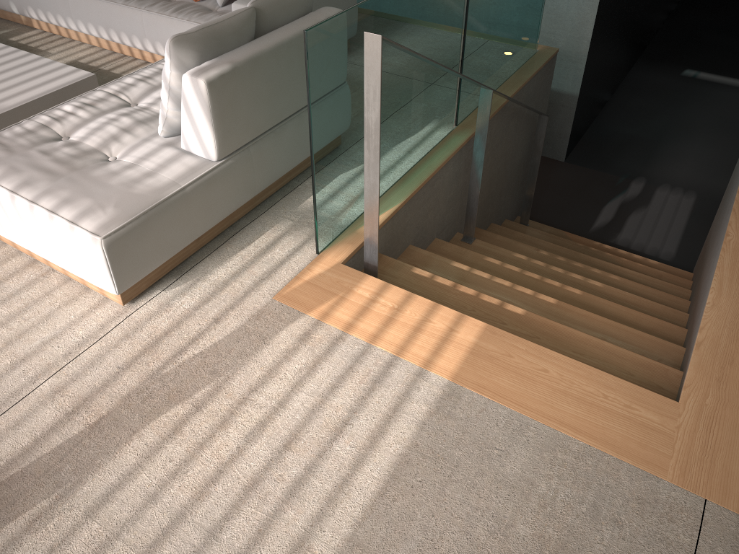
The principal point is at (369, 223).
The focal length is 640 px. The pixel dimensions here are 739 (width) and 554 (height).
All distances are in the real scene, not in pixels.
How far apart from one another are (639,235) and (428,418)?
389 cm

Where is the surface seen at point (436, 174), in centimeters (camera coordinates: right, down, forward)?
(35, -26, 334)

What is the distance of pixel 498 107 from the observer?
3.89 metres

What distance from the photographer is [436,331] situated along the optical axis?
2.38 m

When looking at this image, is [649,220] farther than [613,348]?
Yes

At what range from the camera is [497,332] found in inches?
93.7

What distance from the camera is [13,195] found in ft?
7.89

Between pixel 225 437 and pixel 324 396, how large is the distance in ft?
1.12

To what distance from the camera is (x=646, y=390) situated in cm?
217

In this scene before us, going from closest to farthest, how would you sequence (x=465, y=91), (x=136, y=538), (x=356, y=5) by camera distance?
(x=136, y=538) → (x=356, y=5) → (x=465, y=91)

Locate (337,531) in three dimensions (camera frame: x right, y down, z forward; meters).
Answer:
(-0.09, 0.85, 1.77)

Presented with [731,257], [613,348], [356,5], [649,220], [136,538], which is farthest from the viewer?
[649,220]

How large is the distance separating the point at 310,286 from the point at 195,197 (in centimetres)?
58

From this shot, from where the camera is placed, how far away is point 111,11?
4.26m

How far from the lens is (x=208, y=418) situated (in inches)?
81.4

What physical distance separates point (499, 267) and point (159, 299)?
1792 millimetres

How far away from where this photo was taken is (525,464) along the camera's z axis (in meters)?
1.94

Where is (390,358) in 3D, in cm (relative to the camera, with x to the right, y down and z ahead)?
(7, 48, 228)

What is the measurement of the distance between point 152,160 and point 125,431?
1.09 metres

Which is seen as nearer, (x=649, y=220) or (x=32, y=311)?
(x=32, y=311)

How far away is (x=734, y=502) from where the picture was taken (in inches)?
72.6

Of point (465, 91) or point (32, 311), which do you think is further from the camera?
point (465, 91)

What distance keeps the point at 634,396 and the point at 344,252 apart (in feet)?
4.13
